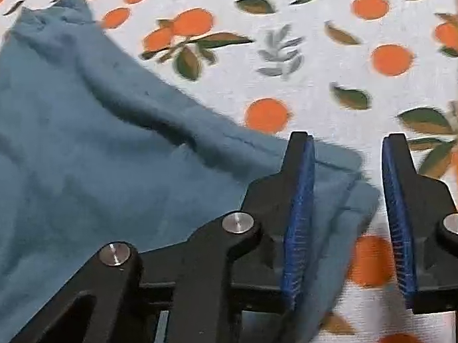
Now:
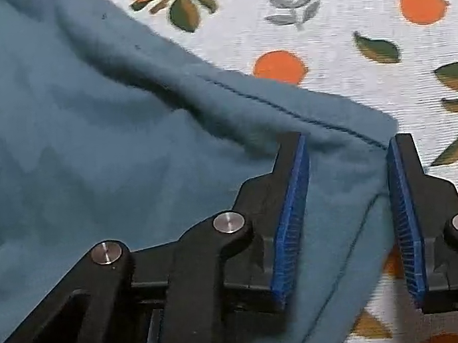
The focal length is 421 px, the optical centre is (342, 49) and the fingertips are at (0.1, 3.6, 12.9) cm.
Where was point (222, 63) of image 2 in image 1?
[218, 108]
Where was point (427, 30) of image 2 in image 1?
[395, 81]
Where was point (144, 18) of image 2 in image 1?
[152, 67]
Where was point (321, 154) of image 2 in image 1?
[318, 167]
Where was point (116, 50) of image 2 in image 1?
[128, 96]
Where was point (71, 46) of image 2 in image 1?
[88, 90]
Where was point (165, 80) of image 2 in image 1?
[170, 121]
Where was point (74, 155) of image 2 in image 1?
[92, 182]
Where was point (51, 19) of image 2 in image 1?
[70, 65]
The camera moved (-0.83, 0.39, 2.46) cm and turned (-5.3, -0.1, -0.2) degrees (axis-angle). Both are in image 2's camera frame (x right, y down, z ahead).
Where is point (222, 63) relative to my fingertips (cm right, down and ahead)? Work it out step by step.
In image 1: (218, 108)
Lens distortion: small
With the camera's turn undone = (218, 108) rotated by (5.3, 0.1, 0.2) degrees = (220, 68)
Parallax in y = 68 - 63 = 5 px, too small to triangulate
Estimated depth ~ 14.2 cm
Right of the camera ~ -4.2 cm
Down from the camera ~ 0.5 cm
From the fingertips = (right, down, depth) - fingertips = (-4.2, 0.5, 14.2) - (0.1, 3.6, 12.9) = (-4.3, -3.1, 1.3) cm
Would the fingertips close on that exact spot? no
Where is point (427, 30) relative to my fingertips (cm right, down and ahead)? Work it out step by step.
In image 1: (395, 81)
Lens distortion: small
With the camera's turn undone = (395, 81) rotated by (5.3, 0.1, 0.2) degrees = (396, 42)
Parallax in x = 396 - 427 = -31 px
Pixels from centre = 396 - 342 = 54 px
Depth = (focal length * move right - pixels from centre * move ahead) / parallax = (421 * (-0.83) - 54 * 2.46) / (-31) = (-349.43 - 132.84) / (-31) = -482.27 / (-31) = 15.6 cm
Right of the camera = (x - centre x) * depth / focal length = (427 - 342) * 15.6 / 421 = 3.1 cm
Down from the camera = (y - centre y) * depth / focal length = (30 - 49) * 15.6 / 421 = -0.7 cm
From the fingertips = (right, down, depth) - fingertips = (3.1, -0.7, 15.6) - (0.1, 3.6, 12.9) = (3.0, -4.3, 2.7) cm
Would the fingertips close on that exact spot? no
